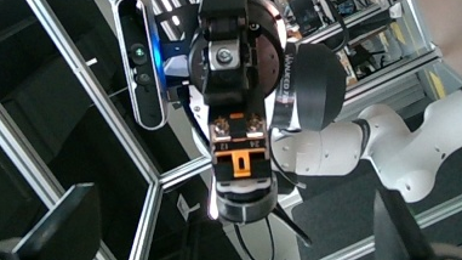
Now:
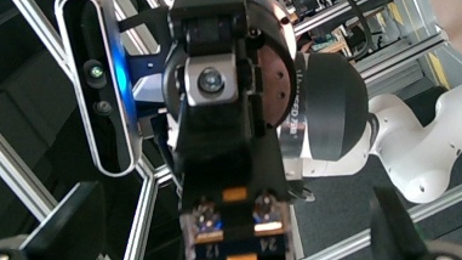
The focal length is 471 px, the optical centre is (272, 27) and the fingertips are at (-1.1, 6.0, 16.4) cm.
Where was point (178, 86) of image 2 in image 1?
[204, 59]
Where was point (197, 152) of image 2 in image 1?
[215, 95]
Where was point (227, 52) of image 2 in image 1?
[234, 39]
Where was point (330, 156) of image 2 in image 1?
[314, 125]
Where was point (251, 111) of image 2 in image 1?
[249, 76]
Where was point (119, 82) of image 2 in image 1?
[155, 60]
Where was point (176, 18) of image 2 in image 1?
[203, 17]
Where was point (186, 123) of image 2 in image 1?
[209, 81]
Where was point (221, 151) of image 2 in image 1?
[229, 95]
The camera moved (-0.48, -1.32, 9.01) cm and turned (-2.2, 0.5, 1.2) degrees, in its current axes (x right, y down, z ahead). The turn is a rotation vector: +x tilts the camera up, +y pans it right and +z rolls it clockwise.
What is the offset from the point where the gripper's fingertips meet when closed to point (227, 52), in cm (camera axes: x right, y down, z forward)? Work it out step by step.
Match in image 1: (234, 39)
Lens distortion: small
Corrected for the turn = (234, 39) rotated by (2.2, -0.5, -1.2) degrees = (230, 22)
Parallax in y = 22 - 52 = -30 px
Pixels from centre = 22 - 27 = -5 px
Depth = (focal length * move down - pixels from centre * move ahead) / parallax = (471 * (-1.32) - (-5) * 9.01) / (-30) = (-621.72 - (-45.05)) / (-30) = -576.67 / (-30) = 19.2 cm
Right of the camera = (x - centre x) * depth / focal length = (227 - 272) * 19.2 / 471 = -1.8 cm
Down from the camera = (y - centre y) * depth / focal length = (52 - 27) * 19.2 / 471 = 1.0 cm
From the fingertips = (right, down, depth) - fingertips = (-1.8, 1.0, 19.2) - (-1.1, 6.0, 16.4) = (-0.7, -5.0, 2.8) cm
Between the fingers? no
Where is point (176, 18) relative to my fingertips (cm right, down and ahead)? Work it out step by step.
Match in image 1: (203, 17)
Lens distortion: small
Corrected for the turn = (203, 17) rotated by (2.2, -0.5, -1.2) degrees = (198, 0)
Parallax in x = 198 - 176 = 22 px
Pixels from centre = 198 - 272 = -74 px
Depth = (focal length * move right - pixels from centre * move ahead) / parallax = (471 * (-0.48) - (-74) * 9.01) / 22 = (-226.08 - (-666.74)) / 22 = 440.66 / 22 = 20.0 cm
Right of the camera = (x - centre x) * depth / focal length = (176 - 272) * 20.0 / 471 = -4.1 cm
Down from the camera = (y - centre y) * depth / focal length = (18 - 27) * 20.0 / 471 = -0.4 cm
From the fingertips = (right, down, depth) - fingertips = (-4.1, -0.4, 20.0) - (-1.1, 6.0, 16.4) = (-3.0, -6.4, 3.6) cm
Between the fingers? no
